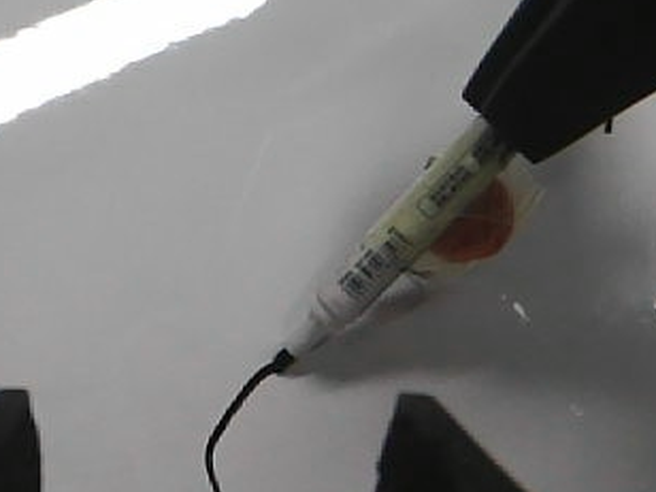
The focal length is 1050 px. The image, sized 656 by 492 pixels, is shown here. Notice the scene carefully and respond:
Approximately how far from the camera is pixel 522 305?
34.5cm

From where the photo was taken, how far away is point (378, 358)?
32.3 cm

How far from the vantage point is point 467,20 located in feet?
1.27

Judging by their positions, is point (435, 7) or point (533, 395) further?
point (435, 7)

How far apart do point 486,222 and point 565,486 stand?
0.278 feet

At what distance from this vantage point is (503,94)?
27.5 cm

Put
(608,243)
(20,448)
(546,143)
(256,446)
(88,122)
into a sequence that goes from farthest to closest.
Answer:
(608,243), (88,122), (256,446), (546,143), (20,448)

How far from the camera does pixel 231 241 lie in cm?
32.4

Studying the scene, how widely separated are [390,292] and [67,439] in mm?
109

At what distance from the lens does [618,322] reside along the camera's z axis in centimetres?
35.2

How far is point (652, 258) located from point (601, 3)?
0.13m

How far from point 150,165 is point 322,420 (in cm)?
9.4

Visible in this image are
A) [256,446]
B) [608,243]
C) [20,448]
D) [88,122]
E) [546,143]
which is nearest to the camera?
[20,448]

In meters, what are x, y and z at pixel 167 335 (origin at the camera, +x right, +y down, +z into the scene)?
(-0.047, 0.026, 0.306)

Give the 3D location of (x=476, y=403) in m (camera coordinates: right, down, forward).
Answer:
(0.044, 0.047, 0.326)

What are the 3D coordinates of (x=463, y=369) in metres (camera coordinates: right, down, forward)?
(0.040, 0.037, 0.330)

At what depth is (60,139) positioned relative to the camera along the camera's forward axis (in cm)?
32.2

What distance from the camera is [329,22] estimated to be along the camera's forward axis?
14.52 inches

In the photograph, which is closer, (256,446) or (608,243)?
(256,446)

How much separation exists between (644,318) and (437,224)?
0.10 m

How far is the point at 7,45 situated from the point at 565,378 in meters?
0.20

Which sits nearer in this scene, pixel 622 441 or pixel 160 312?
pixel 160 312

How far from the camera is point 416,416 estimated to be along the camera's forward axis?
11.1cm
